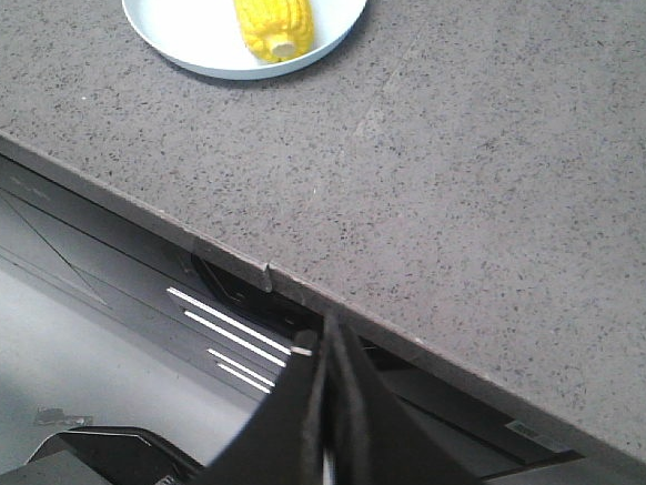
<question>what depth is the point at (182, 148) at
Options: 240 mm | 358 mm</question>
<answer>358 mm</answer>
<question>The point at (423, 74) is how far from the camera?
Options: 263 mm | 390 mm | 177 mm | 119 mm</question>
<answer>390 mm</answer>
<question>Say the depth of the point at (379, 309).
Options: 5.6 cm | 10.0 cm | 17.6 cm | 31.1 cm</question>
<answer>31.1 cm</answer>
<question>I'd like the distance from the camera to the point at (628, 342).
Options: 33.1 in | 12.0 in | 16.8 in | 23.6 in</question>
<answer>12.0 in</answer>
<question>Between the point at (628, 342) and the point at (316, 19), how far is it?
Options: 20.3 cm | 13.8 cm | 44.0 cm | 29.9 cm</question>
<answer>29.9 cm</answer>
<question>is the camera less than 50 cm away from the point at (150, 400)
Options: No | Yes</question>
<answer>No</answer>
